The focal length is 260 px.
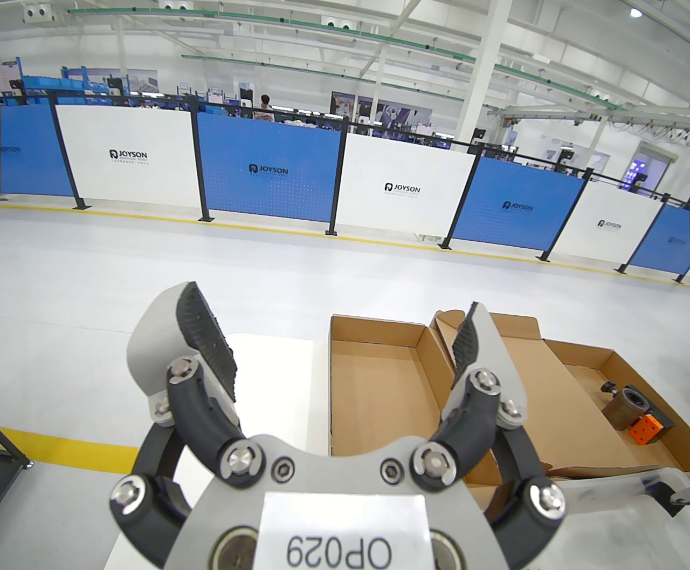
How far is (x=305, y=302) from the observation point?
5.878 feet

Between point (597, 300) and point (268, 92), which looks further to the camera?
point (268, 92)

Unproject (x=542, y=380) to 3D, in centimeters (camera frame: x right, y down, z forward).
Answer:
(39.6, 17.1, 47.4)

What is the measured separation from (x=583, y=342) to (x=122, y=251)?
3.654 m

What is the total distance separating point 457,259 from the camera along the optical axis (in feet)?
9.274

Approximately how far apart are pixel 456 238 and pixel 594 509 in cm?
315.1

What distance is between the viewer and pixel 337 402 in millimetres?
440

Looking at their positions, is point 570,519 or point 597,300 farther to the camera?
point 597,300

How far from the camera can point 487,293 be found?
7.408 ft

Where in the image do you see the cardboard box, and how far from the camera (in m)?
(371, 389), 0.473 m

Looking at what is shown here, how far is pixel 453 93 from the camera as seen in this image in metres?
4.577

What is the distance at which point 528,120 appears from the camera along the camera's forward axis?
4494 millimetres

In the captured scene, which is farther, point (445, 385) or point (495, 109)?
point (495, 109)

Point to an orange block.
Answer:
[644,430]

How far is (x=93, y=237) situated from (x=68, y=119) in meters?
1.294

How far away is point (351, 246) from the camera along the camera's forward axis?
8.762 feet

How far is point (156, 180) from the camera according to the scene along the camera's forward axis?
8.468ft

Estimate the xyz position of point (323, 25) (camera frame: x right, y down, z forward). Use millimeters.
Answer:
(-197, -4710, 4308)

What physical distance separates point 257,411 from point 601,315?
3185 mm
